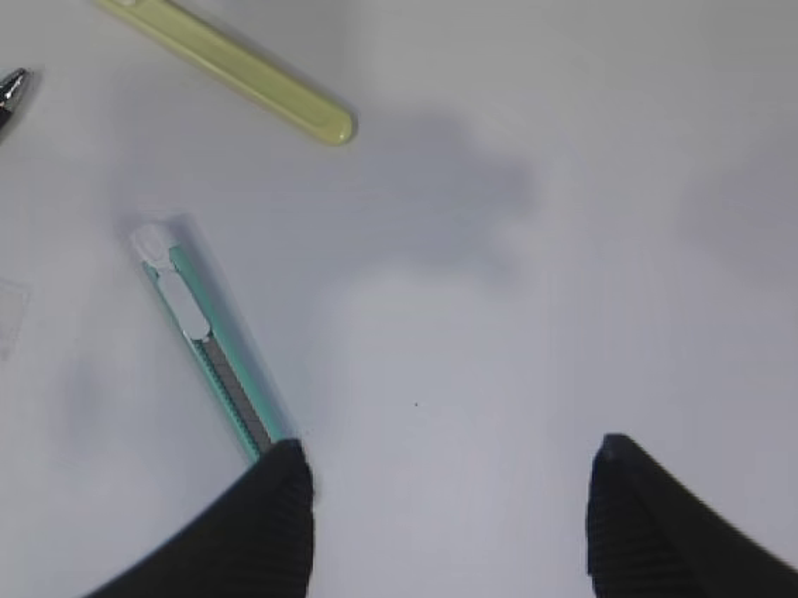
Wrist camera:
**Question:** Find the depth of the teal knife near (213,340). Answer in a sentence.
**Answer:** Along the camera's viewing axis, the teal knife near (213,340) is 0.271 m out.

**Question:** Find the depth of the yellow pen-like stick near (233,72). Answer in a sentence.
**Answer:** Along the camera's viewing axis, the yellow pen-like stick near (233,72) is 0.272 m out.

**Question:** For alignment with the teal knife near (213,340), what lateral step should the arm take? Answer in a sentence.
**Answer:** To line the gripper up with the teal knife near (213,340), it needs to move 0.089 m to the left.

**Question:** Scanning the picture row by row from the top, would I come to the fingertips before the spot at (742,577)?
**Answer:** Yes.

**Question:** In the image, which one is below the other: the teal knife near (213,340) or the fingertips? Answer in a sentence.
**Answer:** The fingertips appear below the teal knife near (213,340) in the image.

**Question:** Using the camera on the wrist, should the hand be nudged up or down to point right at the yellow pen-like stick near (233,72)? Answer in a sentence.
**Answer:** Judging by the wrist camera, the tool tip reaches alignment with the yellow pen-like stick near (233,72) by moving up.

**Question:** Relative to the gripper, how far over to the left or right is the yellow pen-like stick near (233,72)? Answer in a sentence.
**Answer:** The side offset from the fingertips to the yellow pen-like stick near (233,72) works out to 0.079 m to the left.

